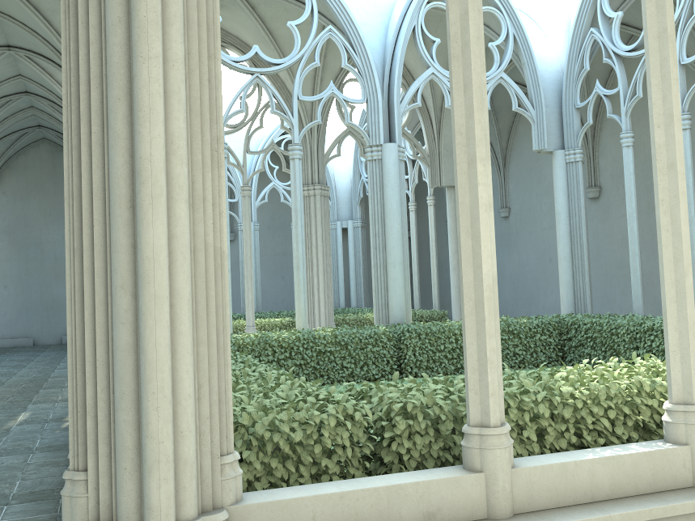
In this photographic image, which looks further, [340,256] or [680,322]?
[340,256]

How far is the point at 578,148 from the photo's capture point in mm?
13696

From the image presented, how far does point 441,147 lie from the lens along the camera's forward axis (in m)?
18.1

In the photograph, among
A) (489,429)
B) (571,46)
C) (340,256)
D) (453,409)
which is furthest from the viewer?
(340,256)

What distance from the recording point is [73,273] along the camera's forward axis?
3.09 meters

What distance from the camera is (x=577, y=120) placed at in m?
13.8

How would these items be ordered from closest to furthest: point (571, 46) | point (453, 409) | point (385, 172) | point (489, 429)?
point (489, 429), point (453, 409), point (385, 172), point (571, 46)

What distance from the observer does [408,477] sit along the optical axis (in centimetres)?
356

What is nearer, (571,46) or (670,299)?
(670,299)

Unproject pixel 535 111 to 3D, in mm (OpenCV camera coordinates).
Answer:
(3590, -2856, 13723)

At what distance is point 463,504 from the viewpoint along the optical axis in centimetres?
356

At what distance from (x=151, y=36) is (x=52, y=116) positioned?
21.9 meters

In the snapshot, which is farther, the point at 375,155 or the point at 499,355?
the point at 375,155

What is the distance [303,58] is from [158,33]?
31.6 feet

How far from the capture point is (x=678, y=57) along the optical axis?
1124 cm

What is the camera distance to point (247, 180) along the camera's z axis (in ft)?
54.8

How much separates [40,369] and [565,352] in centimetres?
1178

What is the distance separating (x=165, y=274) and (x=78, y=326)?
48 centimetres

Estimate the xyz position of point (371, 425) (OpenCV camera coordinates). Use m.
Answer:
(0.14, 0.96, 4.21)

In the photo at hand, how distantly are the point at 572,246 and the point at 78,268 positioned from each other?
39.4ft

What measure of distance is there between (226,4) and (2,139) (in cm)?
1240

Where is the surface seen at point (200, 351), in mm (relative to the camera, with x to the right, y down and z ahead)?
(-649, 401, 3159)

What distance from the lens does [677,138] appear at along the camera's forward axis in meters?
4.11
